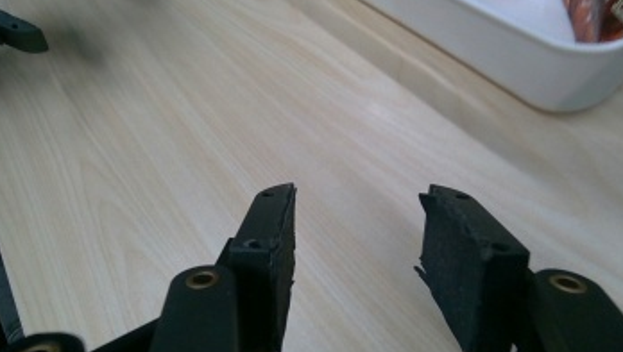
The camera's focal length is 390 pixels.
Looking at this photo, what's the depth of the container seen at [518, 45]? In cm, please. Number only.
15.1
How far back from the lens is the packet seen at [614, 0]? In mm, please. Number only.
152
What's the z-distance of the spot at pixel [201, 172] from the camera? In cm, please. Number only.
22.4
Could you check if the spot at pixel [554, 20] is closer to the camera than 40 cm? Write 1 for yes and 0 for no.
1
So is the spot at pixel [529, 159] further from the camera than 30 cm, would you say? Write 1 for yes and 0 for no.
0
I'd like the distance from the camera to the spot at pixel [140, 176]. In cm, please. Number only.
23.7
